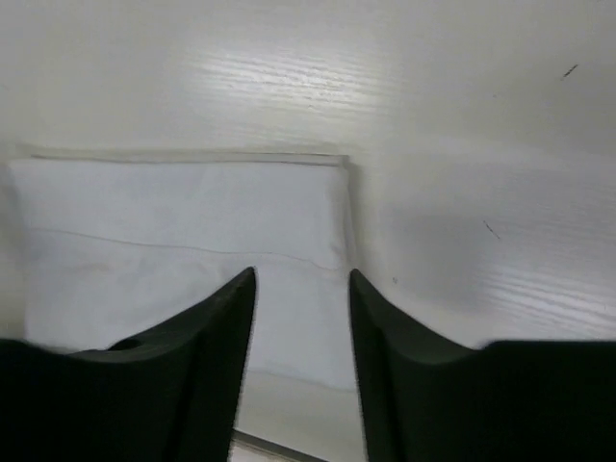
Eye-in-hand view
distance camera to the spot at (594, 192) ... 217 mm
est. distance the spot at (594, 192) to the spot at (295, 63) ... 195 mm
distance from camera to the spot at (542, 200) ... 226 mm
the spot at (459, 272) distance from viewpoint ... 253 mm
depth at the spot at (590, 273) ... 230 mm
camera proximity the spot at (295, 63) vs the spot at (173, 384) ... The spot at (173, 384)
